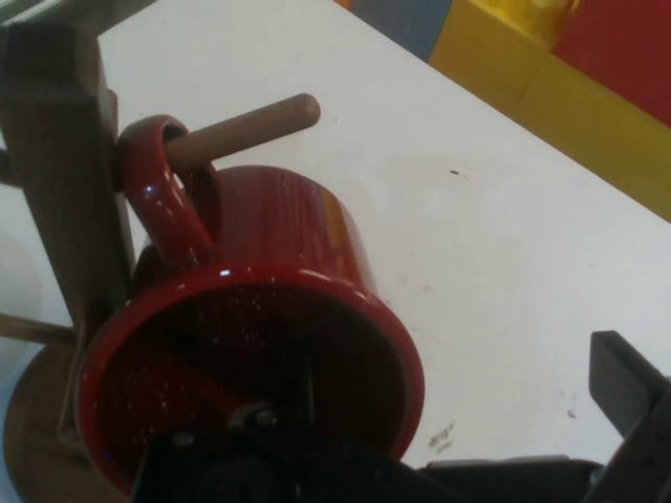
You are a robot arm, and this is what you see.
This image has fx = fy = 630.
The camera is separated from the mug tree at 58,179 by 178 millimeters.
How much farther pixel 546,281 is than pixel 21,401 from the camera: 144 millimeters.
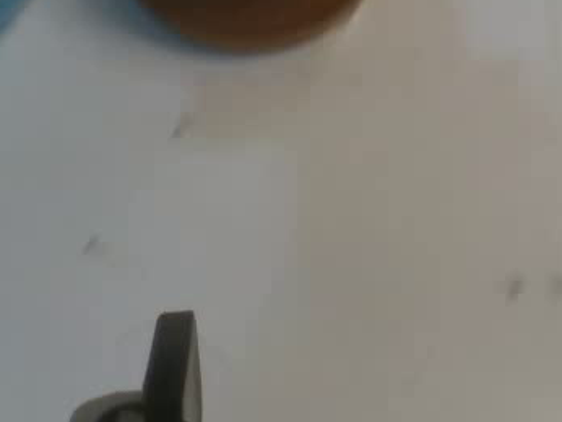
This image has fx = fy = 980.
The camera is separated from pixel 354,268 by 471 millimeters.
